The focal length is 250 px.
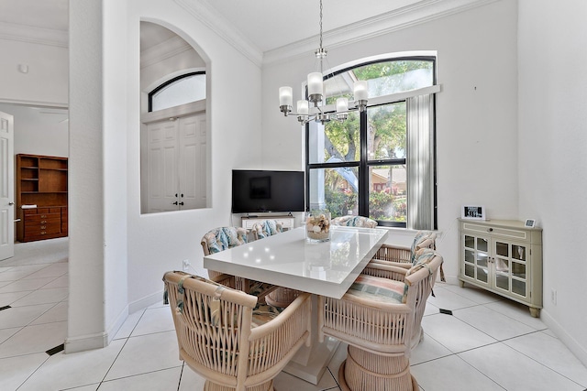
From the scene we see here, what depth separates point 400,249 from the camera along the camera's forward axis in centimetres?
236

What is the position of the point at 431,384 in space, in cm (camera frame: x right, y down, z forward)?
(86, 117, 153)

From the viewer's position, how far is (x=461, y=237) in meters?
2.97

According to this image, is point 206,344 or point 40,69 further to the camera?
point 40,69

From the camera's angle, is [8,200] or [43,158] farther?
[43,158]

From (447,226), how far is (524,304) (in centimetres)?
102

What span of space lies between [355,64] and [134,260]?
13.1ft

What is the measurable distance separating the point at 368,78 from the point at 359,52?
391 mm

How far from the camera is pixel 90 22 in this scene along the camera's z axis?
1825 millimetres

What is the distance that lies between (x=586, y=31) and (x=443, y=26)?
70.0 inches

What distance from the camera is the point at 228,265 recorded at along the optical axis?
1428 millimetres

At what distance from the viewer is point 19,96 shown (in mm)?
3479

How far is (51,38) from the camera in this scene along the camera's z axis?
3.62 metres

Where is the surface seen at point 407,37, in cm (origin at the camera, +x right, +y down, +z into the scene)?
(155, -216, 335)

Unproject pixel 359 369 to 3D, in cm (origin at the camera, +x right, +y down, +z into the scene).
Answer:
(39, 102, 144)

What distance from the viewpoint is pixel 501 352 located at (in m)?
1.81

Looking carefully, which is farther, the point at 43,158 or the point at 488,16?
the point at 43,158

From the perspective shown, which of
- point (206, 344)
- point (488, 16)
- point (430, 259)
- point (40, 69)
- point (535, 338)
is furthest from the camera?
point (40, 69)

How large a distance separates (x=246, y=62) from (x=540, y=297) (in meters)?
4.69

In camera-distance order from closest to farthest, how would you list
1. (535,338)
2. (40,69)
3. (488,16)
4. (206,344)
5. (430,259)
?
(206,344) < (430,259) < (535,338) < (488,16) < (40,69)

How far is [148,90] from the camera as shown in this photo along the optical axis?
14.0 ft

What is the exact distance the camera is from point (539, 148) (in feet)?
7.57

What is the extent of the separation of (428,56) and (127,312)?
15.4 ft
